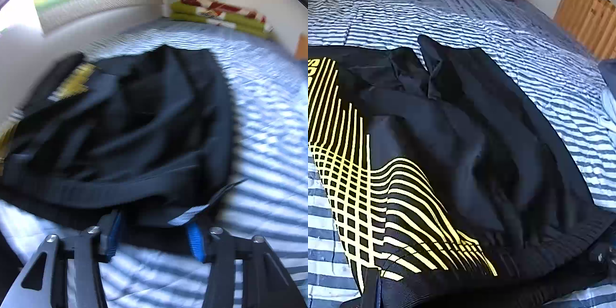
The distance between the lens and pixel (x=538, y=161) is 14.7 inches.
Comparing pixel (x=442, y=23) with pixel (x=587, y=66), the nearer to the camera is pixel (x=442, y=23).
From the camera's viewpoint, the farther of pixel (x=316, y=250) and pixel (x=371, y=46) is pixel (x=371, y=46).
